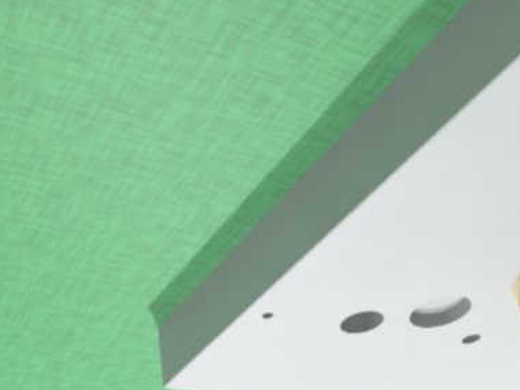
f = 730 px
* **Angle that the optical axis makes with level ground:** 38 deg
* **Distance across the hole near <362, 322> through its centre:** 1.8 cm
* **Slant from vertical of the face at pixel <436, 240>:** 90 deg
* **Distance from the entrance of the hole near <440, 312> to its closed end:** 0.6 cm
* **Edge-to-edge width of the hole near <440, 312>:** 2.6 cm
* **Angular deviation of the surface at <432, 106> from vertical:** 0 deg
